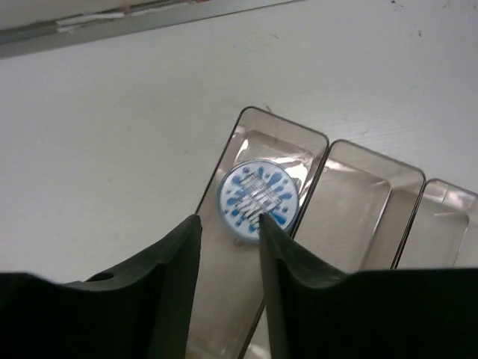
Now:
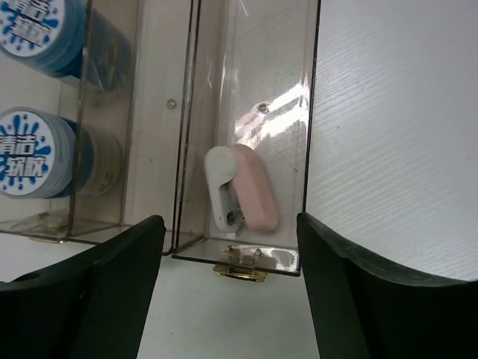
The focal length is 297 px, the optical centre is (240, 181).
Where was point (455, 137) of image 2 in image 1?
out of view
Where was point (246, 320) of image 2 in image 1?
out of view
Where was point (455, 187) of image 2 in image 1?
out of view
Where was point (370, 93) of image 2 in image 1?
out of view
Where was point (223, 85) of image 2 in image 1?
hidden
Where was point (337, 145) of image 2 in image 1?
out of view
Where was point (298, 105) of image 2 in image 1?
hidden
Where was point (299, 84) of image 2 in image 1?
hidden
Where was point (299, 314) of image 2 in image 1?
out of view
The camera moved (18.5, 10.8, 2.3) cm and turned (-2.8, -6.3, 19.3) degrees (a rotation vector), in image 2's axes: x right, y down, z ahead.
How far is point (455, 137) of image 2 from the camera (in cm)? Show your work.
In image 1: out of view, so can't triangulate
Depth ~ 21.0 cm
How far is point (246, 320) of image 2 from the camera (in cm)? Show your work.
In image 1: out of view, so can't triangulate
Depth ~ 23.6 cm
